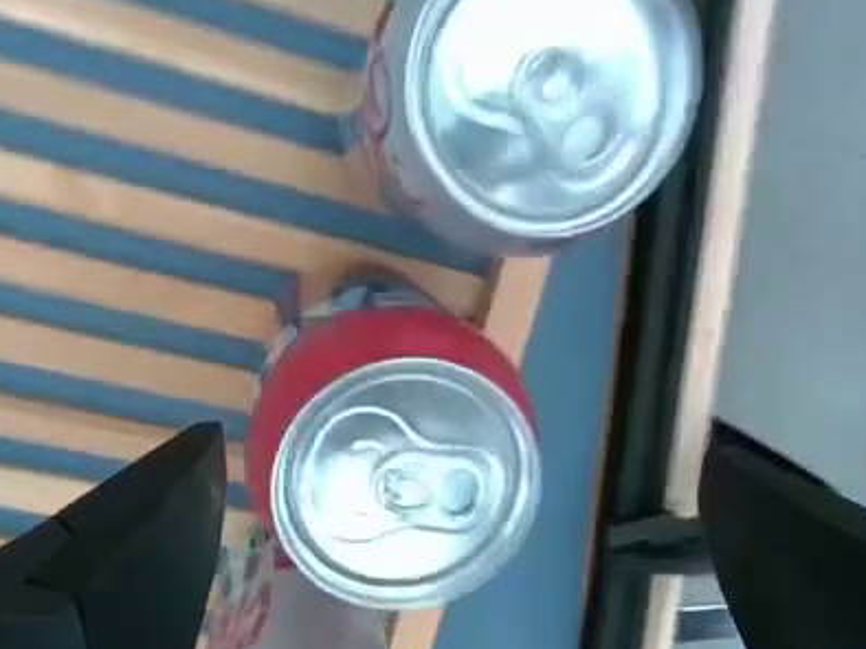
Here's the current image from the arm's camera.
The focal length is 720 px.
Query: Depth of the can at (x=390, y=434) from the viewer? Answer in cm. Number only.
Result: 14.0
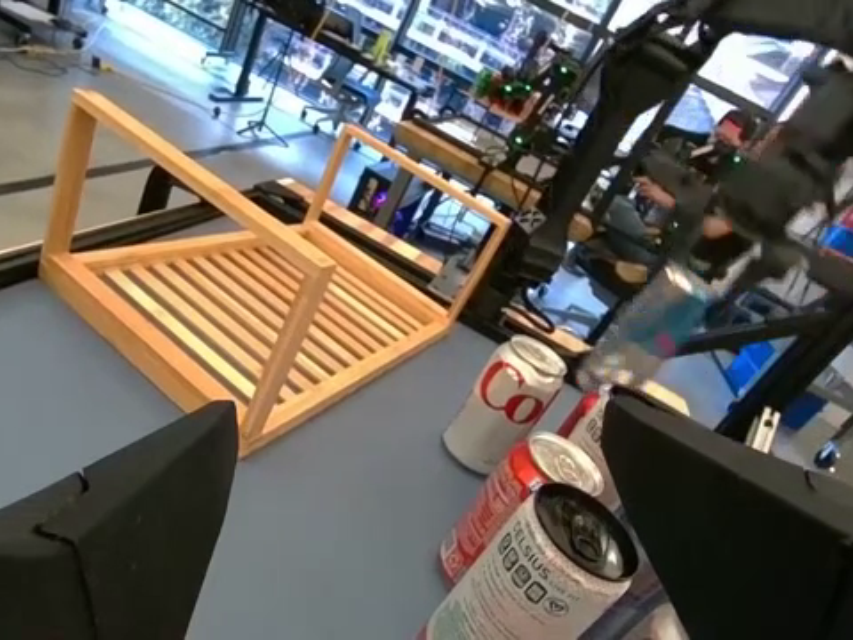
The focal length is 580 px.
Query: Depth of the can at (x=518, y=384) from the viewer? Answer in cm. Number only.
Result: 47.0
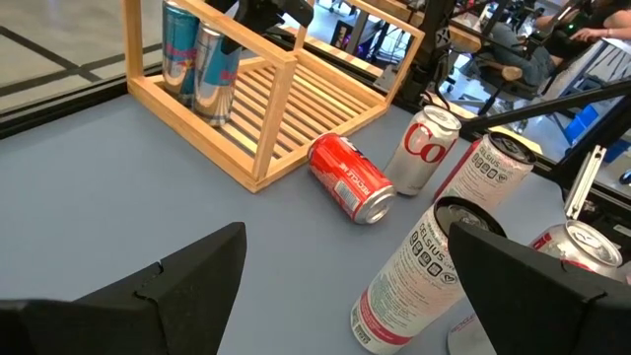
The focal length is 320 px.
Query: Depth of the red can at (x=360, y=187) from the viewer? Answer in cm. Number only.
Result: 35.0
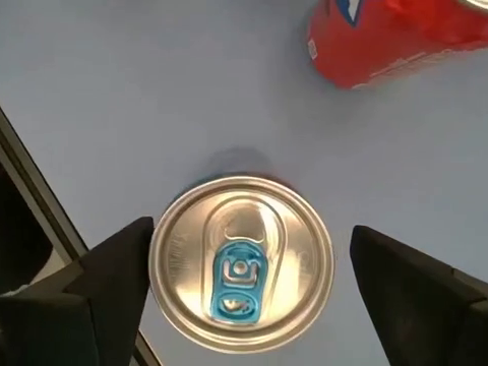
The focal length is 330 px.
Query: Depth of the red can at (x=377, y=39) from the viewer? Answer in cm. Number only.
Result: 12.5
